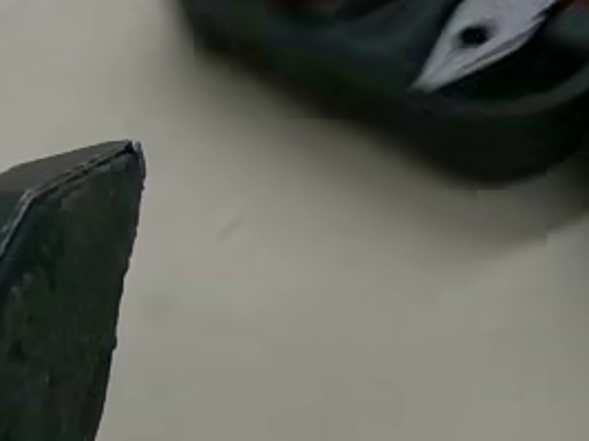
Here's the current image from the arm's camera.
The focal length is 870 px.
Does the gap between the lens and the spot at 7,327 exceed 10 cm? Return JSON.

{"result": false}

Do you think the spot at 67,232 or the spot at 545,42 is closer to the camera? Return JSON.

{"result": "spot at 67,232"}

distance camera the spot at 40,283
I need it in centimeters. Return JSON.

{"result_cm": 7}

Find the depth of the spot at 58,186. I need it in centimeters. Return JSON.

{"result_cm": 8}

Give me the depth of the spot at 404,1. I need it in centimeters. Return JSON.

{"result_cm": 26}

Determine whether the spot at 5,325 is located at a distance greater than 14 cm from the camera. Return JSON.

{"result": false}

